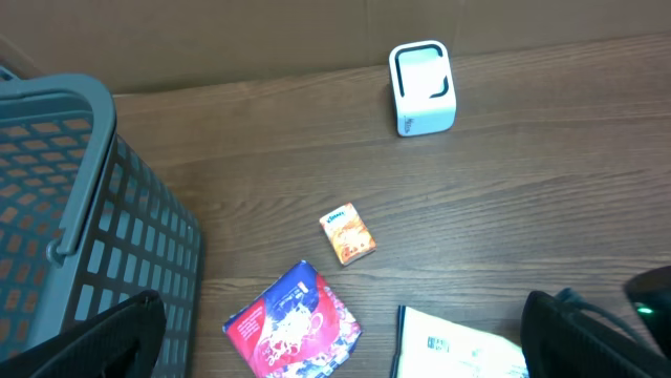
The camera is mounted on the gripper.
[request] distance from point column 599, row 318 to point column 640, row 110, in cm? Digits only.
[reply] 33.7
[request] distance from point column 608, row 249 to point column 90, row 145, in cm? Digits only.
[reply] 59.9
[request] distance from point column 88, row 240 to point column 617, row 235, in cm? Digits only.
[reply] 60.1
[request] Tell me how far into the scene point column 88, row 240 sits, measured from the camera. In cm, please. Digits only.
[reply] 25.8
